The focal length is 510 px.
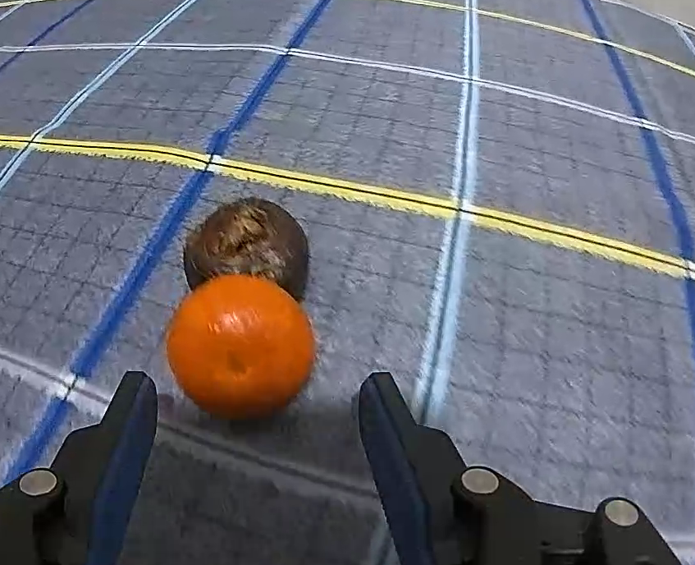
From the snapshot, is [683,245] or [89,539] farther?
[683,245]

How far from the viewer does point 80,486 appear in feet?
0.23

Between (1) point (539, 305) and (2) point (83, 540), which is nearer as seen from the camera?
(2) point (83, 540)

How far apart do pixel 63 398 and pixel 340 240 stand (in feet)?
0.35

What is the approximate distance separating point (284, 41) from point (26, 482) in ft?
0.89

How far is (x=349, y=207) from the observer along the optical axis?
0.19m

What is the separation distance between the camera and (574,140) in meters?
0.22

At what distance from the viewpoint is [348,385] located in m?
0.14

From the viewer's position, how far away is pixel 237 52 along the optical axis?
26.4 cm

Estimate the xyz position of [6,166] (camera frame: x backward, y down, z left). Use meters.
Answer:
(-0.201, -0.057, 0.165)

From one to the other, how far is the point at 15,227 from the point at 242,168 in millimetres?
101

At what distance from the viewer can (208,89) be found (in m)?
0.24

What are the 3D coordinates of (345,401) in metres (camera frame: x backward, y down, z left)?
(-0.141, 0.034, 0.000)

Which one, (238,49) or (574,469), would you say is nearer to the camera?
(574,469)

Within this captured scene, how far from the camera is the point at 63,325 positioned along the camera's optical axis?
15.0 cm

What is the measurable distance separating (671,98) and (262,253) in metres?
0.29

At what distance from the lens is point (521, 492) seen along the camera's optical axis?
7.8cm

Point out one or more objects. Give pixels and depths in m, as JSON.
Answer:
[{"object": "checked cloth", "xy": [547, 158], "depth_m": 0.212}]
